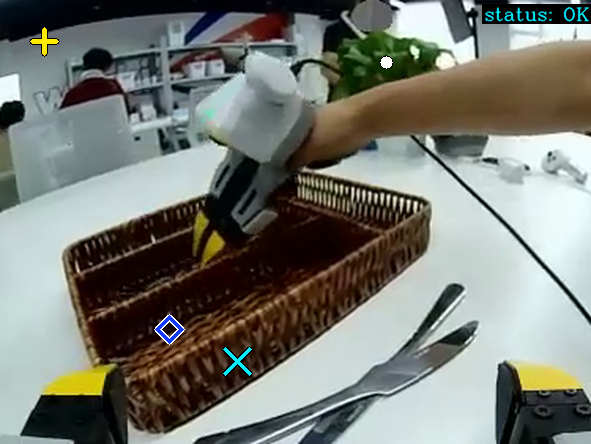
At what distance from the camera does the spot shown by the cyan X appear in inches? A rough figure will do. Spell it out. Eight inches
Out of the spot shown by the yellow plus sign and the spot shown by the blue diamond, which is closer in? The spot shown by the blue diamond
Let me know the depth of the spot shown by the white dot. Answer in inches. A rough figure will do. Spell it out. Twenty-five inches
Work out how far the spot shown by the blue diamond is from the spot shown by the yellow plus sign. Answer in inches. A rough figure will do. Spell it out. One hundred sixty-nine inches
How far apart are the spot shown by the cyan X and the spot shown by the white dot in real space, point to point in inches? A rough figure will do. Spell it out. Twenty-six inches
